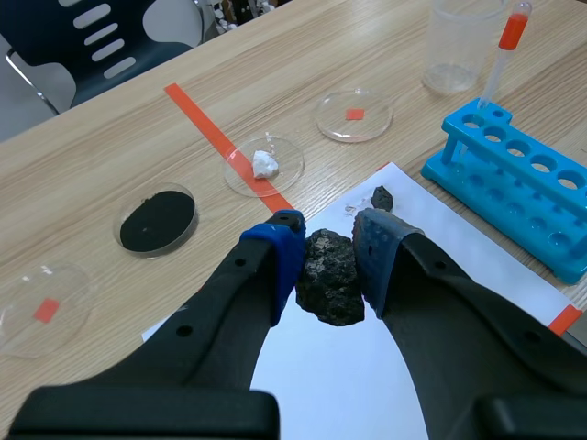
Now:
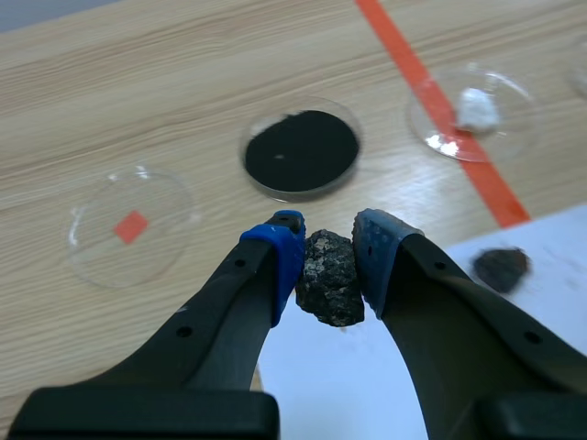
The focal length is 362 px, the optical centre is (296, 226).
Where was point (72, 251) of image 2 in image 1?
[3, 342]
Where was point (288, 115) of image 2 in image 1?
[145, 200]
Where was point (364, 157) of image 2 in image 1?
[201, 213]
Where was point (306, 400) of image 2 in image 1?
hidden
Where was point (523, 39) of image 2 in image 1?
[289, 109]
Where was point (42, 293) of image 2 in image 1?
out of view
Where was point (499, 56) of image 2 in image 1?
[276, 123]
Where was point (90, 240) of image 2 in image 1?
[16, 330]
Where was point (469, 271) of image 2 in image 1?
hidden
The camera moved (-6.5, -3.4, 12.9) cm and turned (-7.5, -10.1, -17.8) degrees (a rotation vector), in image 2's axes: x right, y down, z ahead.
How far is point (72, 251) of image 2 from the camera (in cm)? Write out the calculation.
In image 1: (3, 342)
Lens distortion: small
With the camera's turn undone = (3, 342) rotated by (7.5, 10.1, 17.8) degrees = (88, 209)
Parallax in y = 209 - 251 = -42 px
Pixels from centre = 209 - 226 = -17 px
Depth = (focal length × move down - pixels from centre × move ahead) / parallax = (362 × (-3.4) - (-17) × 12.9) / (-42) = (-1230.8 - (-219.3)) / (-42) = -1011.5 / (-42) = 24.1 cm
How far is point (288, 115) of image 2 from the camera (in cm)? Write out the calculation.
In image 1: (145, 200)
Lens distortion: small
With the camera's turn undone = (145, 200) rotated by (7.5, 10.1, 17.8) degrees = (233, 120)
Parallax in x = 233 - 288 = -55 px
Pixels from centre = 233 - 296 = -63 px
Depth = (focal length × move right - pixels from centre × move ahead) / parallax = (362 × (-6.5) - (-63) × 12.9) / (-55) = (-2353 - (-812.7)) / (-55) = -1540.3 / (-55) = 28.0 cm
